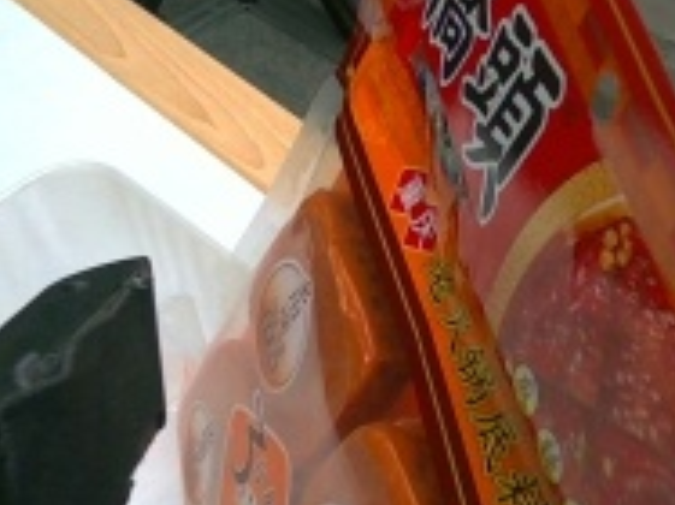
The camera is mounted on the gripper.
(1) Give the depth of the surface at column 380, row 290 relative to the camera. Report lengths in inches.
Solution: Looks like 7.2 in.
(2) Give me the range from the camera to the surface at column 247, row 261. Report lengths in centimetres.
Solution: 26.9 cm, roughly.
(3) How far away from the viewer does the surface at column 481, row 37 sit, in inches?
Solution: The depth is 5.2 in.
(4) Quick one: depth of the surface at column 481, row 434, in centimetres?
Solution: About 14.4 cm from the camera.
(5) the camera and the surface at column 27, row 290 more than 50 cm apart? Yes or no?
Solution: no
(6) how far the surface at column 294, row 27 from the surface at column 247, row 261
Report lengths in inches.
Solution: About 52.6 in apart.
